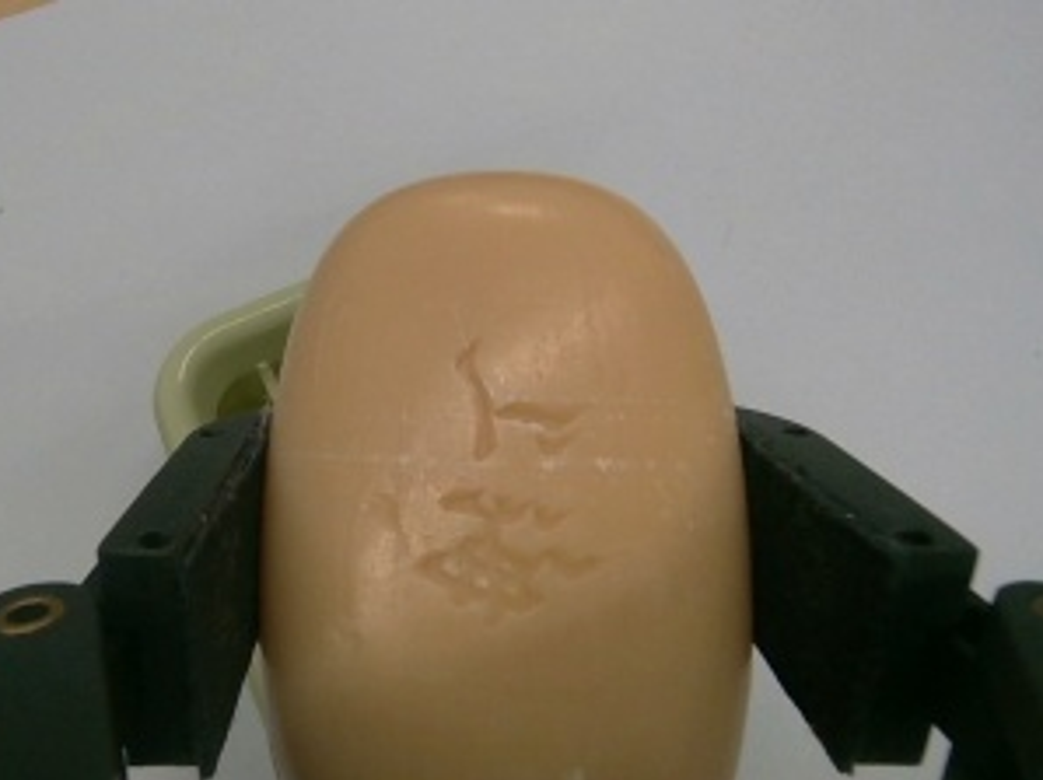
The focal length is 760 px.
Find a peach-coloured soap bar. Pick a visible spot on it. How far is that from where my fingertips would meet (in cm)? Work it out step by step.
Where the fingertips would meet: at (478, 470), depth ≈ 11.4 cm
Peach-coloured soap bar: at (509, 634), depth ≈ 7.3 cm
Forward = object depth − fingertip depth = 7.3 − 11.4 = -4.1 cm
Right of the fingertips ≈ 0.0 cm
Down from the fingertips ≈ 1.3 cm
Straight-line distance = √(forward² + right² + down²) = √((-4.1)² + 0.0² + 1.3²) = 4.3 cm
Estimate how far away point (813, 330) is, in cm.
19.6
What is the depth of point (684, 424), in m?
0.08
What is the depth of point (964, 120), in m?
0.22
